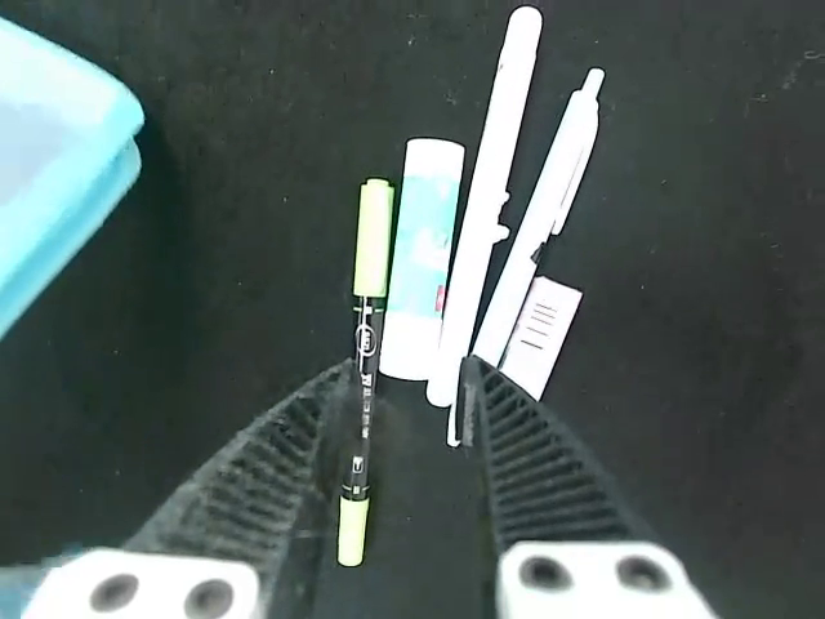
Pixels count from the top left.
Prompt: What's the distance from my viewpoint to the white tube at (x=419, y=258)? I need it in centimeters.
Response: Somewhere near 20 centimeters.

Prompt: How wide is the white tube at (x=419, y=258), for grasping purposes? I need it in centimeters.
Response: Somewhere near 2 centimeters.

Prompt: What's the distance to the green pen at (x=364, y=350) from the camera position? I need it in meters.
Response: About 0.21 meters from the camera.

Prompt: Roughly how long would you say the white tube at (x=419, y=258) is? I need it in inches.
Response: I'd put the white tube at (x=419, y=258) at 3 inches.

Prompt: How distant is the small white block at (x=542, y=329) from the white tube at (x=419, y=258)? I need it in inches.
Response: ~2 inches

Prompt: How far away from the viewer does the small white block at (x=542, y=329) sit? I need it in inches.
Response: The camera is 9 inches from the small white block at (x=542, y=329).

